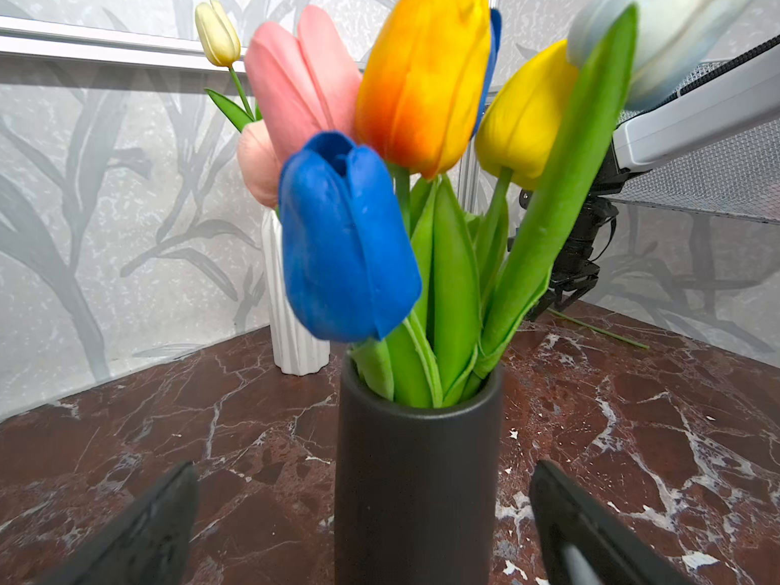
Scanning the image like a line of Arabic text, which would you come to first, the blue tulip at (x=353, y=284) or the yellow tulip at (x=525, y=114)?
The yellow tulip
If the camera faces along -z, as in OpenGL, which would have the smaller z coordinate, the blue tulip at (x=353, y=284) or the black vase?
The black vase
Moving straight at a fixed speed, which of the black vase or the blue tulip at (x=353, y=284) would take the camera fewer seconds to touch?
The blue tulip
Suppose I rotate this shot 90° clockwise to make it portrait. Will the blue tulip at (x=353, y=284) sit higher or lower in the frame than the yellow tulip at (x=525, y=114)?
Higher
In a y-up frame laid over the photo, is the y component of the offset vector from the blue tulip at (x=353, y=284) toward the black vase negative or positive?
Negative
